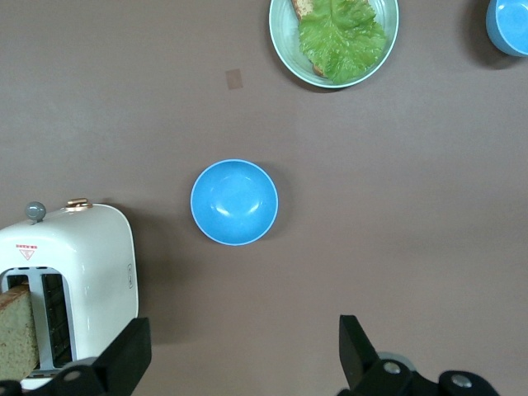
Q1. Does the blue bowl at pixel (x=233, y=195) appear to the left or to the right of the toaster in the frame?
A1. right

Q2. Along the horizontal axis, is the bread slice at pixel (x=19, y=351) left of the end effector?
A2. Yes.

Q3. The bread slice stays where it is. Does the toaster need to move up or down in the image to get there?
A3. down

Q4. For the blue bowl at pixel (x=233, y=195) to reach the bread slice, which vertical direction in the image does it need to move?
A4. down

